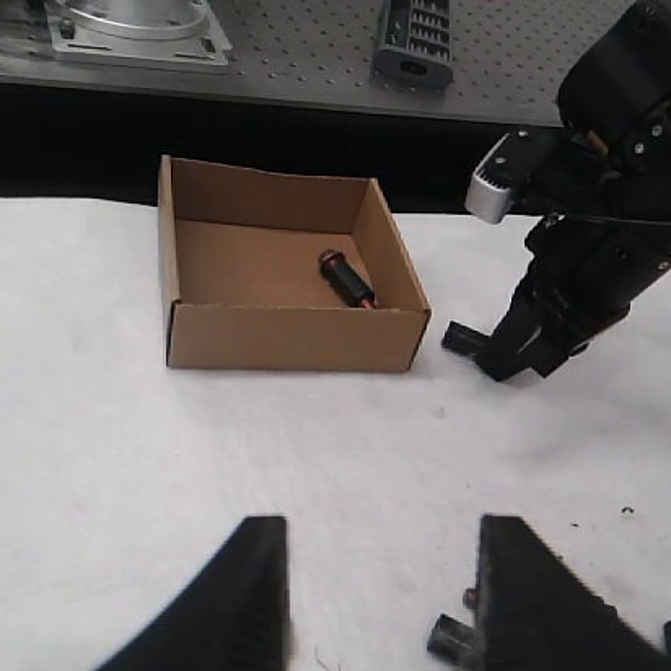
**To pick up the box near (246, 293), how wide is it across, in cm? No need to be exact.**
15

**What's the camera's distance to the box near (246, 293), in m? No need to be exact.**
0.52

